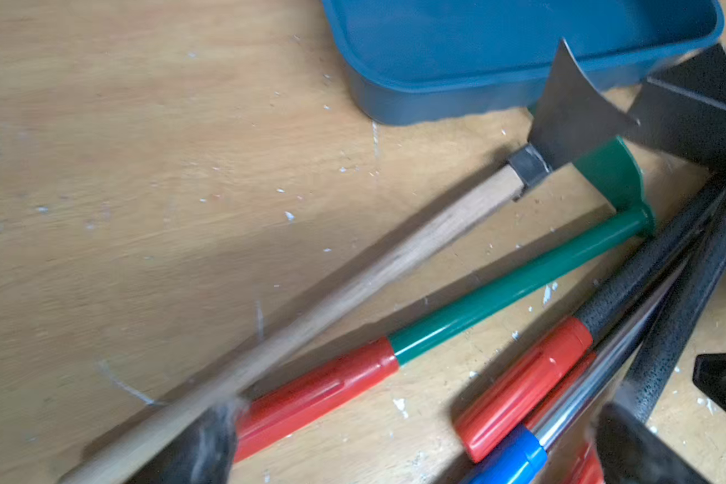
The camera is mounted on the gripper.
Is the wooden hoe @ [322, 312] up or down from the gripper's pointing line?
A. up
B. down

B.

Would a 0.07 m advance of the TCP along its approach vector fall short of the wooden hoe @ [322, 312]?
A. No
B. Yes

B.

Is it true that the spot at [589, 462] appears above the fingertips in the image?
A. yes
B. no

B.

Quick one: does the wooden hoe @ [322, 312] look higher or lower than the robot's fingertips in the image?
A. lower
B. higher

B.

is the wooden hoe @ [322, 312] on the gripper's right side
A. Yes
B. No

B.

